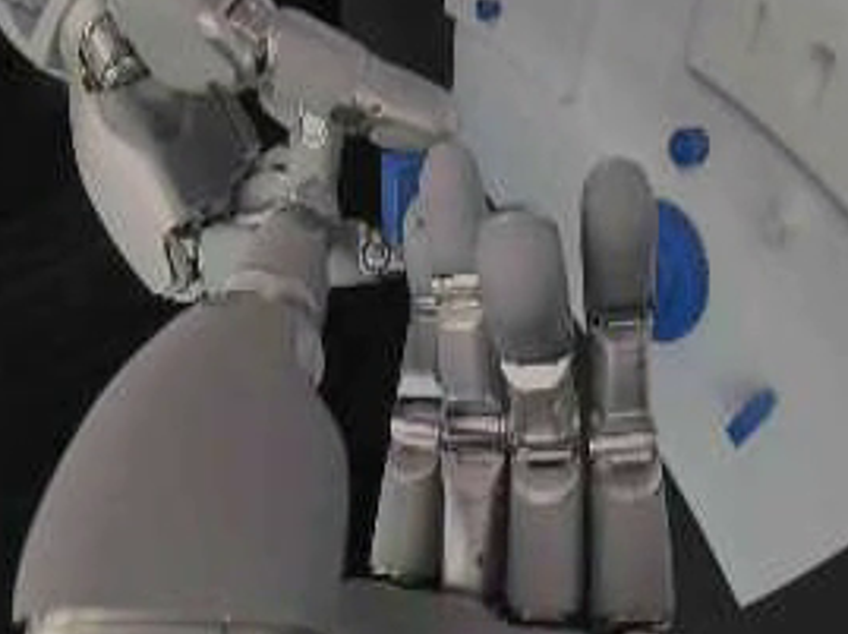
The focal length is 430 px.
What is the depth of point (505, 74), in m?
0.257
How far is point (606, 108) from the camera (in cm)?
19.2
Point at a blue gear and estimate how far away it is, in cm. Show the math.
Location: (673, 269)
Endpoints: (682, 212), (682, 339)
Size in the image = 339 − 212 = 127 px
Real size ≈ 4.8 cm
Distance = focal length × real size ÷ size in the image = 430 × 4.8 ÷ 127 = 16.3 cm
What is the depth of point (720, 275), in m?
0.154
